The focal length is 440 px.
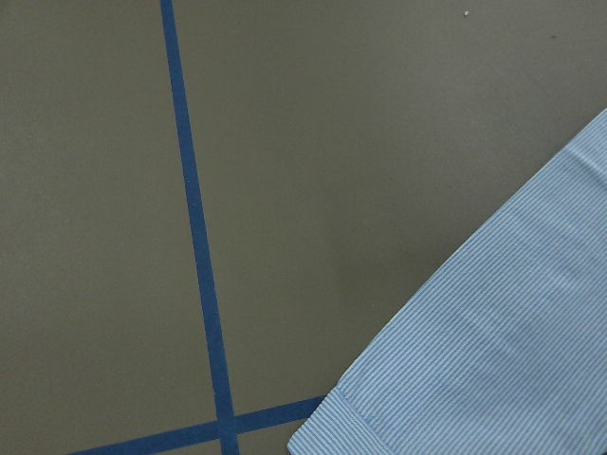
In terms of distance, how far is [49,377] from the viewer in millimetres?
266

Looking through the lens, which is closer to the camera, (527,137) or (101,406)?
(101,406)

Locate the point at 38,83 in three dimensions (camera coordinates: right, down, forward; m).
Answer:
(-0.207, -0.114, 0.343)

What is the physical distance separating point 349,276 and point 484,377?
0.10m

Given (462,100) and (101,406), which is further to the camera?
(462,100)

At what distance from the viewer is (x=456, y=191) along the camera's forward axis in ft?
1.04

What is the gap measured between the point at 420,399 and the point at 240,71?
271 mm

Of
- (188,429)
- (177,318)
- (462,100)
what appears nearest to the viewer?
(188,429)

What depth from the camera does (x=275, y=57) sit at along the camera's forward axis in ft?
1.17

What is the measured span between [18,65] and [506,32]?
400 millimetres

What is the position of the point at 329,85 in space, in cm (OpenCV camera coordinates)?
(2.0, -11.4, 34.7)

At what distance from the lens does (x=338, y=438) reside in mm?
249

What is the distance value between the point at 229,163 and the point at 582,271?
254mm

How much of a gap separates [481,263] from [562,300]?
0.06m

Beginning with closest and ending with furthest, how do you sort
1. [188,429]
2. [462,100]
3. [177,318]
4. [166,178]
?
[188,429] → [177,318] → [166,178] → [462,100]

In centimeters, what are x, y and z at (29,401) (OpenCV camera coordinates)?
(-16.3, 10.2, 26.1)

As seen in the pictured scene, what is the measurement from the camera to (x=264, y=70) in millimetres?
351

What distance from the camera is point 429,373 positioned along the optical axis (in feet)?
0.88

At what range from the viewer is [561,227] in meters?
0.31

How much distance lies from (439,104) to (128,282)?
0.859 feet

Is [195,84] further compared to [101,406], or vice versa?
[195,84]

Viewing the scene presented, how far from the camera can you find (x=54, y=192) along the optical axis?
1.017 ft

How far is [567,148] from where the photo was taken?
0.33 meters
